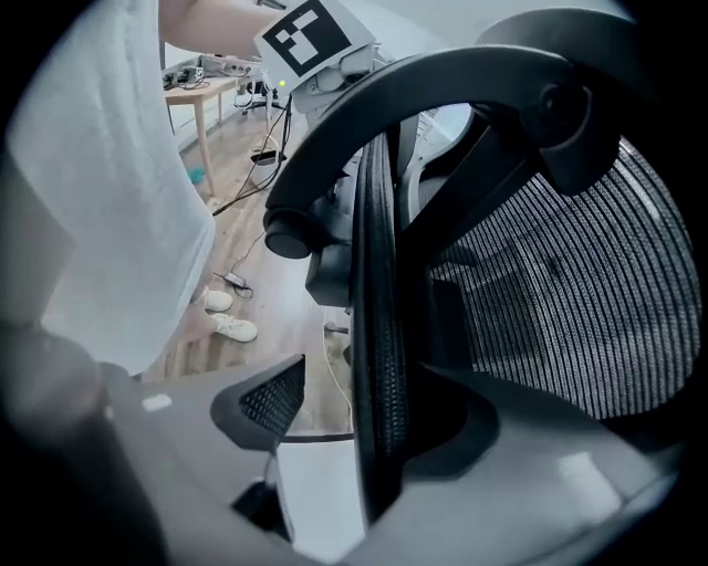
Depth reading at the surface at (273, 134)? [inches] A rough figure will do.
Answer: about 61 inches
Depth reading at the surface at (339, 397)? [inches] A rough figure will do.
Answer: about 33 inches
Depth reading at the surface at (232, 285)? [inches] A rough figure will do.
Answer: about 34 inches
